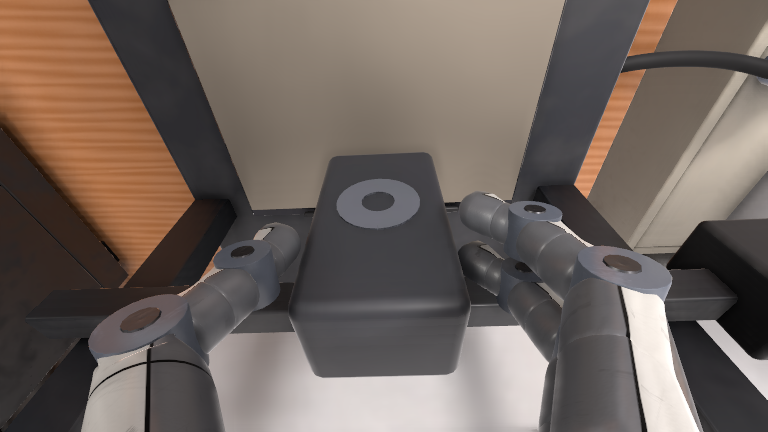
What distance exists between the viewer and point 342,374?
12.8 cm

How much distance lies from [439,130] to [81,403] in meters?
0.260

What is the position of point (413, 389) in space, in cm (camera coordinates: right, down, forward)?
(3.5, 20.8, 36.4)

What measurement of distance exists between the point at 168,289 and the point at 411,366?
0.152 metres

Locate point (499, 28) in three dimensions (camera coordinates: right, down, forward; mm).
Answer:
(69, -111, 180)

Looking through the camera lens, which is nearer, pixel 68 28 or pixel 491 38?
pixel 491 38

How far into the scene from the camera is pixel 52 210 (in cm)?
34.8

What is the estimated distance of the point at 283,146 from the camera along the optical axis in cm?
22.7

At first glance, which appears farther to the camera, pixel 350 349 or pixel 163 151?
pixel 163 151

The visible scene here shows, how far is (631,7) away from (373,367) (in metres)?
0.276

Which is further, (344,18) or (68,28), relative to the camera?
(68,28)

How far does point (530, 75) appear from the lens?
0.644 ft

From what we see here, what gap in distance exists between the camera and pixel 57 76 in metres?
0.287

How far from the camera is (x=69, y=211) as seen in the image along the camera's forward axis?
0.367m

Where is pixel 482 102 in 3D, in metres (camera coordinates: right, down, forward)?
(0.067, -0.078, 0.207)

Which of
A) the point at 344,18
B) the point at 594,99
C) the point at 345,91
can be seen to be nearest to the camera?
the point at 344,18

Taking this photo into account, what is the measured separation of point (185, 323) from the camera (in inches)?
2.97

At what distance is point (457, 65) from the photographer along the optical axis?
19.2 cm

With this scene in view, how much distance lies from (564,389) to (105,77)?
16.18 inches

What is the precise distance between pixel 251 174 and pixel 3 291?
30.0 cm

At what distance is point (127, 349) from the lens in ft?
0.217

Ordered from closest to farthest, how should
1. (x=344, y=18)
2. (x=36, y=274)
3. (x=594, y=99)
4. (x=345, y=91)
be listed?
(x=344, y=18), (x=345, y=91), (x=594, y=99), (x=36, y=274)

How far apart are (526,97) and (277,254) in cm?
19.0
